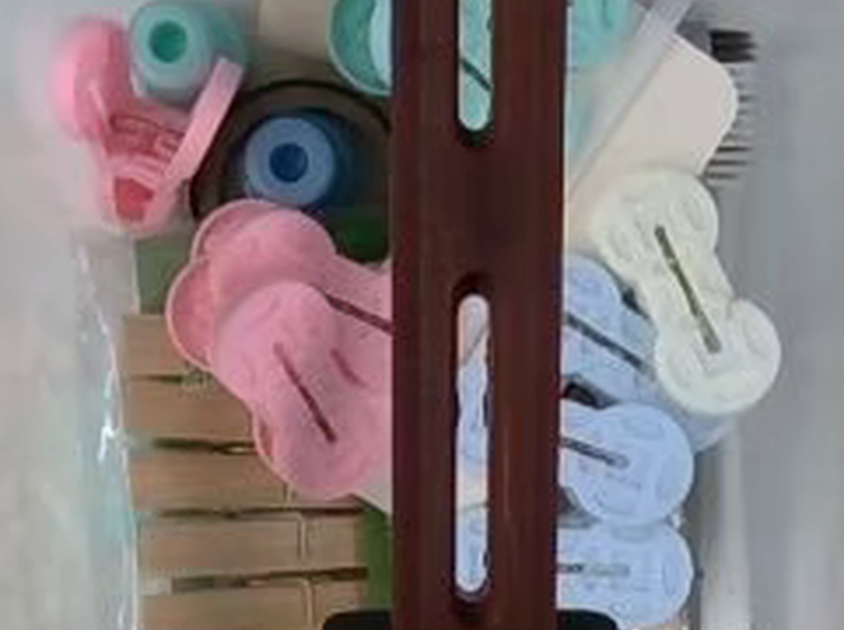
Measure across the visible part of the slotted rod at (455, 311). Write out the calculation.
Physical size ≈ 1.9 cm
Opposite edges: (390, 311), (562, 311)
Size in the image = 562 − 390 = 172 px
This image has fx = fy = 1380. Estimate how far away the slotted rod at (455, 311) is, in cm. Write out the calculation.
Distance from the camera = focal length × physical size / size in the image = 1380 × 1.9 / 172 = 15.2 cm
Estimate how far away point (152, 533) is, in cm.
31.0
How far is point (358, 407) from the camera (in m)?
0.288
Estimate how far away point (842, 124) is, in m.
0.312
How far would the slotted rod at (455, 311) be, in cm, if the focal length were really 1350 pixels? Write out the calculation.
Distance from the camera = focal length × physical size / size in the image = 1350 × 1.9 / 172 = 14.9 cm
